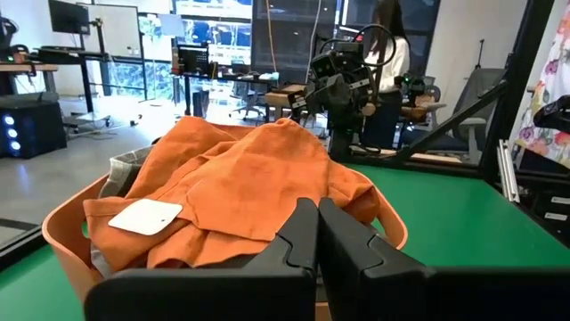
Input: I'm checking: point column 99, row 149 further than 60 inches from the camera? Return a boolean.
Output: True
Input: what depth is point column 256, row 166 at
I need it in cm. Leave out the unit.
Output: 24.3
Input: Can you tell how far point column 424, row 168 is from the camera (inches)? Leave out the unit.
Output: 31.2
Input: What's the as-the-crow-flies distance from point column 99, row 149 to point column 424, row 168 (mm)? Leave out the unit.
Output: 3741
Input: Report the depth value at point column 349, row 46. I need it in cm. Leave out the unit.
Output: 60.0
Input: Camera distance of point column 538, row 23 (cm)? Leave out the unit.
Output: 61.0
